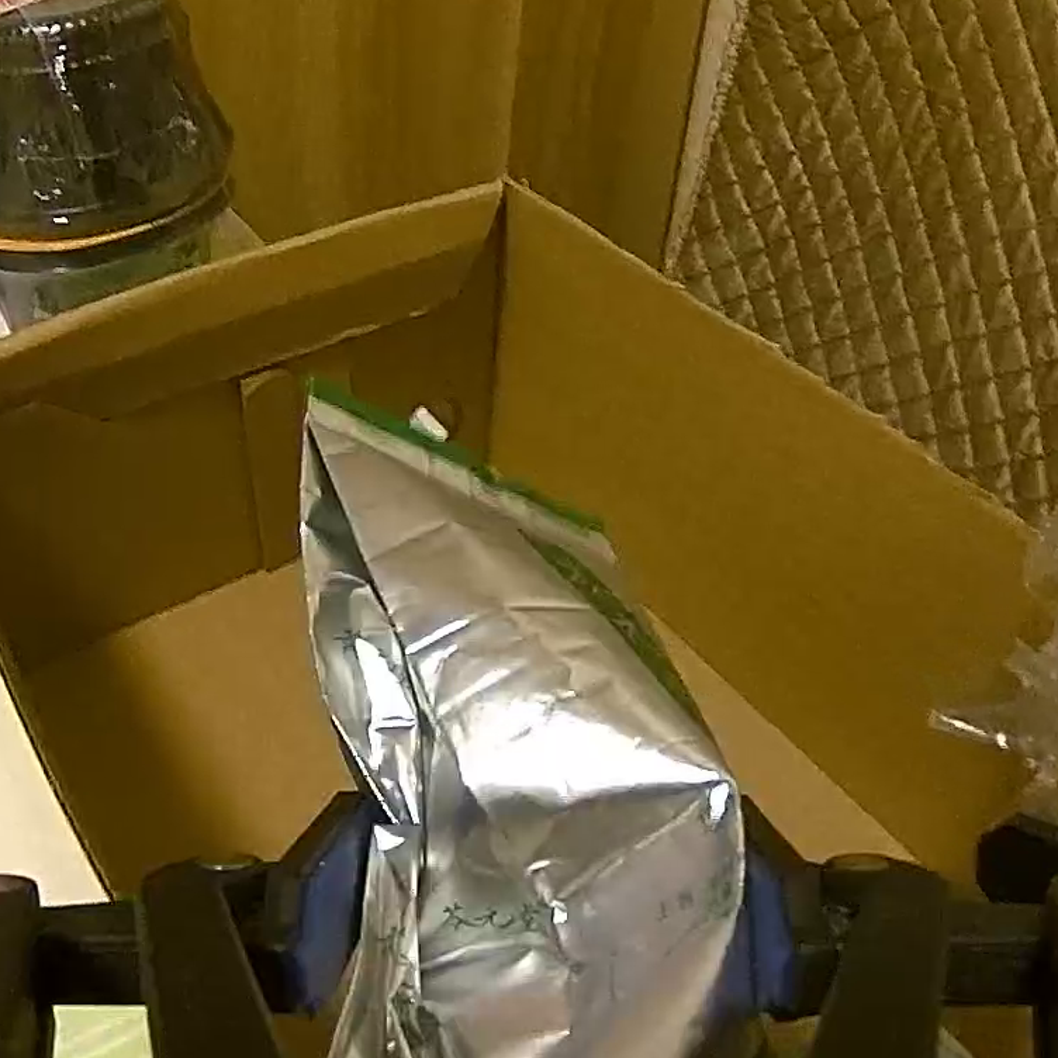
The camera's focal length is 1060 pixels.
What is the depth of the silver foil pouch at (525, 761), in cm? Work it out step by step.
Actual size ≈ 4.8 cm
Edges: (353, 766), (723, 757)
Apparent size = sqrt((723 - 353)^2 + (766 - 757)^2) = 370 px
Depth = focal length * actual size / apparent size = 1060 * 4.8 / 370 = 13.8 cm
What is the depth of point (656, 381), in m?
0.323
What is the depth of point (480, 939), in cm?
12.6
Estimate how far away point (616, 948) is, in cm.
12.4
